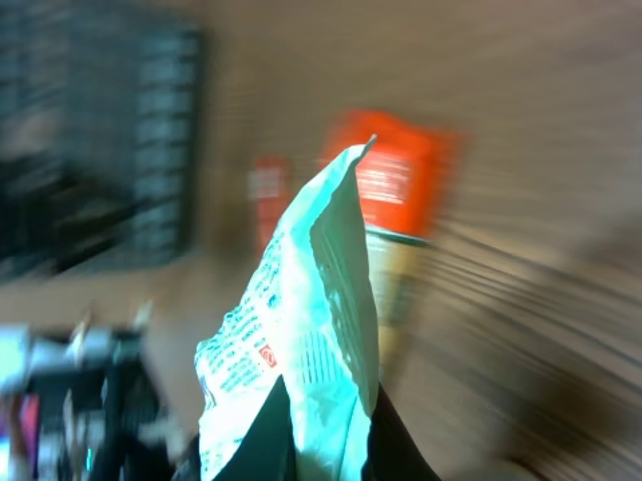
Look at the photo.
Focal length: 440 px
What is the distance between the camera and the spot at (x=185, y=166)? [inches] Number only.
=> 23.4
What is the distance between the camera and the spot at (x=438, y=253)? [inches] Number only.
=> 9.8
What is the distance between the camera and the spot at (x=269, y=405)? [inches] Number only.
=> 3.1
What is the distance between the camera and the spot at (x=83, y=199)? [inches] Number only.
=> 14.5
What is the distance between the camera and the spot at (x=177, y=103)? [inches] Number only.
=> 22.4
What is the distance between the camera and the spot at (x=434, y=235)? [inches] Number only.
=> 9.9
